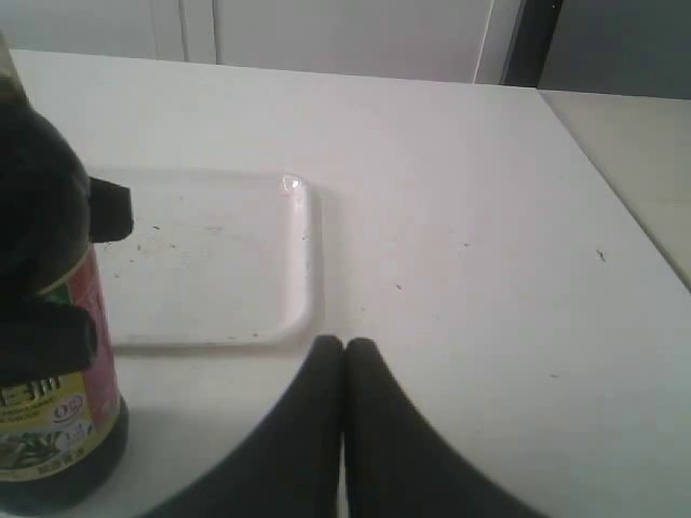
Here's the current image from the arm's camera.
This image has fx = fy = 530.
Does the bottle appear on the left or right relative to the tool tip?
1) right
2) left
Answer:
2)
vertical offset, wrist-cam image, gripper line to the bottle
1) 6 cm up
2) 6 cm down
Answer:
2)
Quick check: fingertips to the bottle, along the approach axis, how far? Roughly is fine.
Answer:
6 cm
